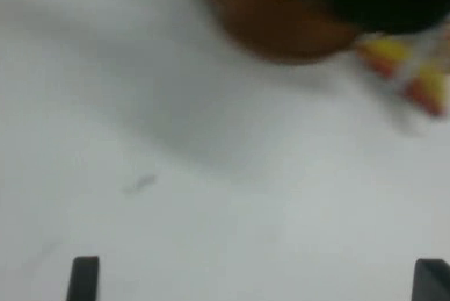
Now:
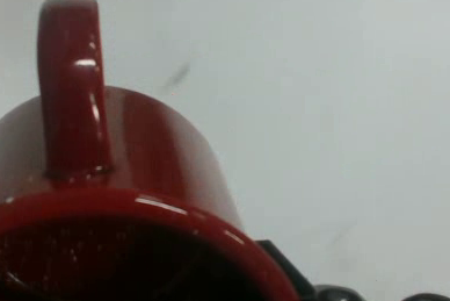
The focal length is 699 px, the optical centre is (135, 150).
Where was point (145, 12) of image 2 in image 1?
[125, 120]
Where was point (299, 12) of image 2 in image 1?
[257, 140]
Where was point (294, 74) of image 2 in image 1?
[249, 192]
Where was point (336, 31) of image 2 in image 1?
[287, 161]
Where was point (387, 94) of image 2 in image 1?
[328, 221]
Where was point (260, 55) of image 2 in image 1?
[221, 171]
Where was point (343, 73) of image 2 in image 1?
[292, 197]
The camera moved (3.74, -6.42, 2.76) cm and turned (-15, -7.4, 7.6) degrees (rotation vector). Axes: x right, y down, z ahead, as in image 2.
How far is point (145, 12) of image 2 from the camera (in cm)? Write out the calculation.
In image 1: (125, 120)
Lens distortion: small
Without the rotation = (125, 120) rotated by (15, 7.4, -7.6) degrees = (201, -75)
Shift in y = -75 - 12 = -87 px
Pixels from centre = -75 - 150 = -225 px
Depth = (focal length × move down - pixels from centre × move ahead) / shift = (699 × (-6.42) - (-225) × 2.76) / (-87) = (-4487.58 - (-621)) / (-87) = -3866.58 / (-87) = 44.4 cm
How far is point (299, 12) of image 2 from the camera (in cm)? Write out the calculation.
In image 1: (257, 140)
Lens distortion: small
Without the rotation = (257, 140) rotated by (15, 7.4, -7.6) degrees = (345, -75)
Shift in y = -75 - 12 = -87 px
Pixels from centre = -75 - 150 = -225 px
Depth = (focal length × move down - pixels from centre × move ahead) / shift = (699 × (-6.42) - (-225) × 2.76) / (-87) = (-4487.58 - (-621)) / (-87) = -3866.58 / (-87) = 44.4 cm
